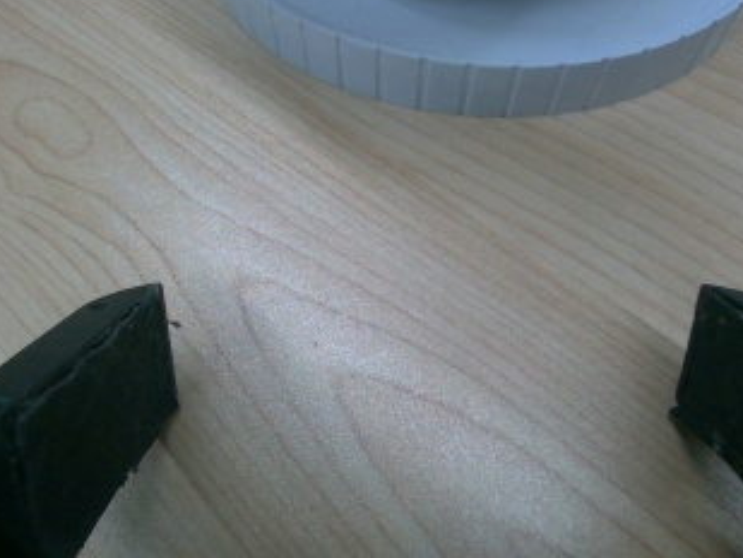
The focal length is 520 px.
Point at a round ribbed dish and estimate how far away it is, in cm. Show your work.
Position in the image: (496, 42)
Edge pixels: (270, 49), (715, 49)
Size in the image = 715 - 270 = 445 px
True size: about 11.1 cm
Distance = focal length * true size / size in the image = 520 * 11.1 / 445 = 13.0 cm
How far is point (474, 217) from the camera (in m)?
0.113
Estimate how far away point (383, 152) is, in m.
0.121
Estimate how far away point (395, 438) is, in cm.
9.2
